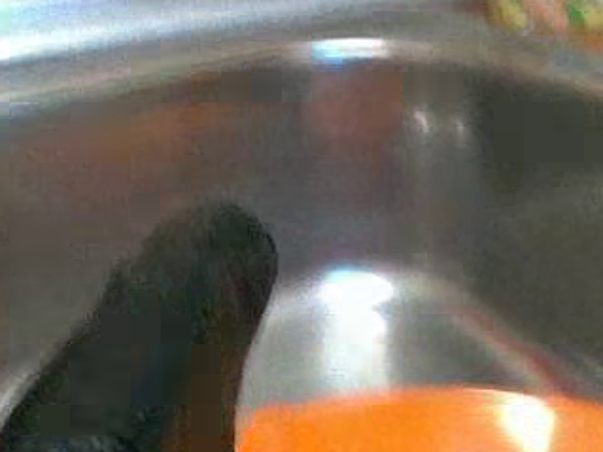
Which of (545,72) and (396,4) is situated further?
(396,4)

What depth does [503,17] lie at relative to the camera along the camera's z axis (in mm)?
411

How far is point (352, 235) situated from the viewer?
41.5cm

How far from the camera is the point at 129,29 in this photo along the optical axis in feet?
1.270

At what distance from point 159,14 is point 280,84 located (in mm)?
80

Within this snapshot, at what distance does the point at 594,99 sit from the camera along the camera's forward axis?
319mm

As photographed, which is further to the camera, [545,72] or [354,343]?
[354,343]

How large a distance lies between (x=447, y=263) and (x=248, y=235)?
1.081 feet

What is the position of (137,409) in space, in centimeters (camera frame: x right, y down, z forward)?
(-1.3, 1.4, 6.3)

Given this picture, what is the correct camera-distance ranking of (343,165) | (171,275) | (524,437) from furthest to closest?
(343,165)
(524,437)
(171,275)

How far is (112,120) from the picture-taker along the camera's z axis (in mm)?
345

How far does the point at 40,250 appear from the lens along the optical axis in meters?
0.348

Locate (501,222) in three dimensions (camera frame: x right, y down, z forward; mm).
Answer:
(101, -2, 382)

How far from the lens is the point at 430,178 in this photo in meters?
0.395

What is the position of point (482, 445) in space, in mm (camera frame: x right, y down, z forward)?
(66, 80, 278)

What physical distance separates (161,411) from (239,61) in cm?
31.3

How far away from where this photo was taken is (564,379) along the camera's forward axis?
0.363 meters

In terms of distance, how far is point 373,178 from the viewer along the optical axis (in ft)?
1.314

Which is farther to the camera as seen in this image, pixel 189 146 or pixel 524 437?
pixel 189 146

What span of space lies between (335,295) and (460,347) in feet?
0.237

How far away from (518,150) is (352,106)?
0.280 ft

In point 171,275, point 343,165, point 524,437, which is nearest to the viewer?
point 171,275

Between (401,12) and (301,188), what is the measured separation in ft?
0.404
